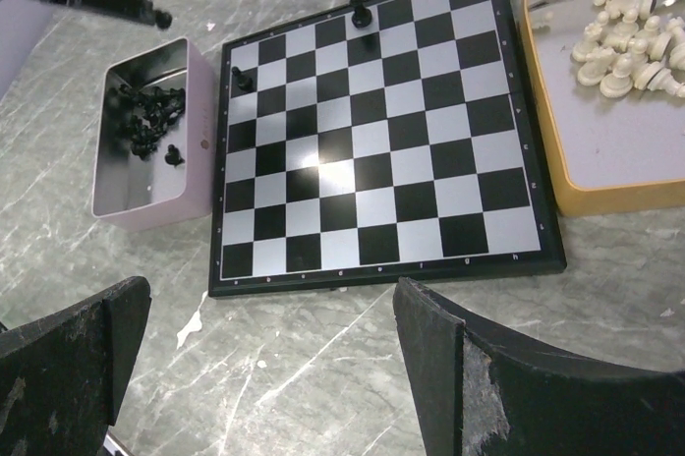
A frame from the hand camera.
The lateral shift required before the jaws line up with the board @ (381, 179) is 3.3 inches right.
In the pointing direction, the distance still to close between the jaws and the board @ (381, 179) is 7.1 inches.
Only counting the approach direction, the black pawn @ (246, 83) is forward of the fingertip plane by 12.6 inches.
To center on the black pawn @ (246, 83), the arm must translate left.
